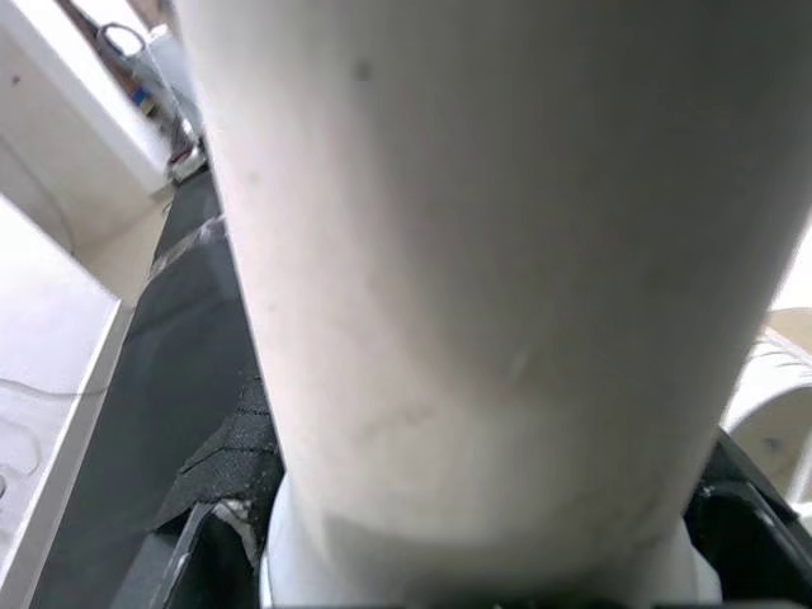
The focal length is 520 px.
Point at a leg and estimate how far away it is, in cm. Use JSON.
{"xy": [484, 291], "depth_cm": 4.4}
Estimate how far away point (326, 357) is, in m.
0.05
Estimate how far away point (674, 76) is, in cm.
3.8
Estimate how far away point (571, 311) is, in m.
0.04
